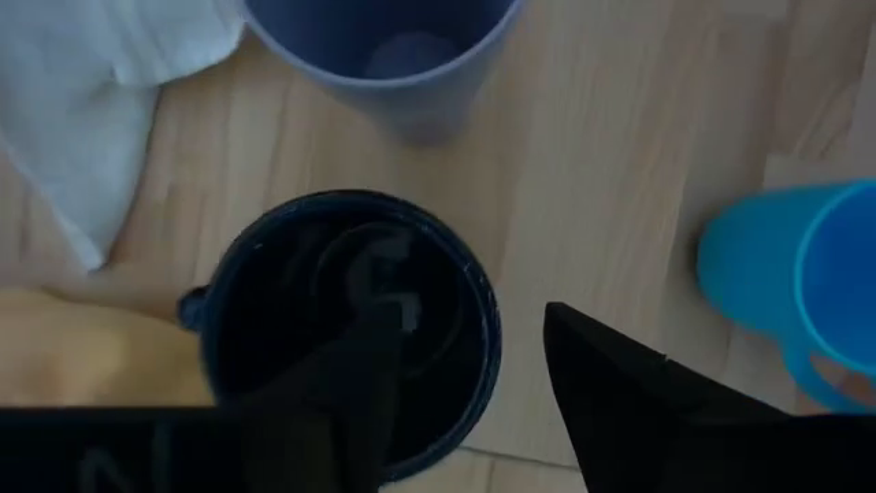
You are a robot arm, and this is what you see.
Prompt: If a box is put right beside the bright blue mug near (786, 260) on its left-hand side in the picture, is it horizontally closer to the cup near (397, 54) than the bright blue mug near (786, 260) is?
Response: Yes.

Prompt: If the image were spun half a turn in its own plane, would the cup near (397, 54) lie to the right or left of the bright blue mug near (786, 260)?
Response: Right.

